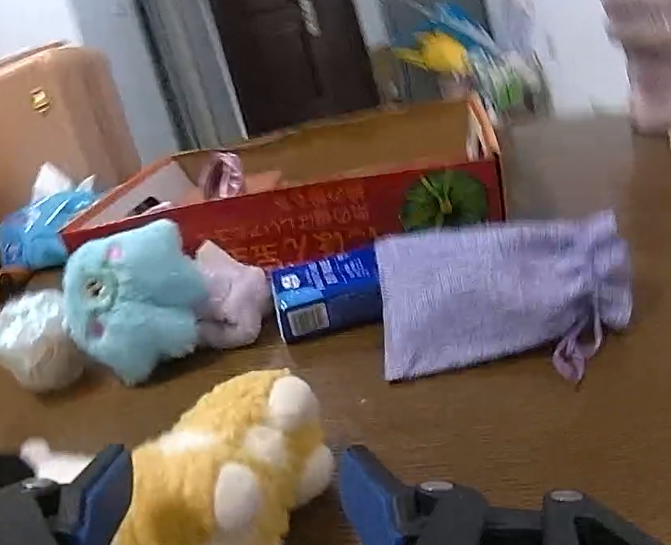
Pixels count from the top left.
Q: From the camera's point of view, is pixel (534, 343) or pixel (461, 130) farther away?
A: Pixel (461, 130) is the farther one.
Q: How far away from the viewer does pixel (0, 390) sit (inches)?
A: Estimated at 14.2 inches.
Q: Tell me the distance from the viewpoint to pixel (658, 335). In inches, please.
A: It's 10.6 inches away.
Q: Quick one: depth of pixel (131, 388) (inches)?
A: Pixel (131, 388) sits about 13.1 inches away.
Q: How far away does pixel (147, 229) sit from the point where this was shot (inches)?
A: I'd say 13.2 inches.
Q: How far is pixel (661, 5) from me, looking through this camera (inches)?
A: It's about 20.1 inches away.
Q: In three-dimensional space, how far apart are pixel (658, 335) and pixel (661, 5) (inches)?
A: The distance is about 16.9 inches.
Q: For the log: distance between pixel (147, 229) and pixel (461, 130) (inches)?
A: 13.6 inches
